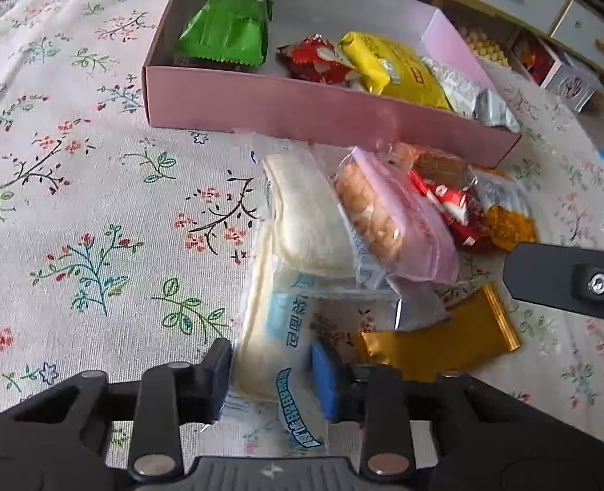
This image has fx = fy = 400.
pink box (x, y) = (274, 108)
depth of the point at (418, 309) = 17 centimetres
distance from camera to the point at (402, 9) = 33 centimetres
